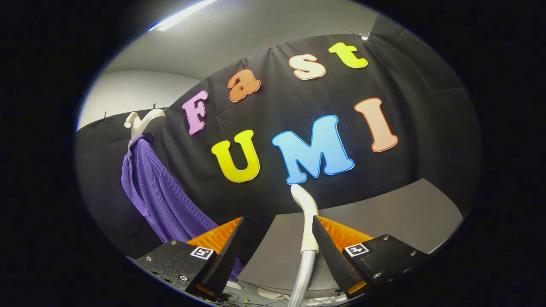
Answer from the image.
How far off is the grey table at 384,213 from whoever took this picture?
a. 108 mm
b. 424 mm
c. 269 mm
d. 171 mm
c. 269 mm
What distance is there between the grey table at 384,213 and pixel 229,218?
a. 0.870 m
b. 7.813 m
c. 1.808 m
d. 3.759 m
a. 0.870 m
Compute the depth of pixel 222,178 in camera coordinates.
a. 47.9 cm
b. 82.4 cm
b. 82.4 cm
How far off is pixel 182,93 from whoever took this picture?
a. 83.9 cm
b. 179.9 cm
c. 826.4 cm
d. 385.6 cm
b. 179.9 cm
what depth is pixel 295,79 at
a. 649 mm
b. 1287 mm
a. 649 mm
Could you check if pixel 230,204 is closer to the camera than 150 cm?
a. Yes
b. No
a. Yes
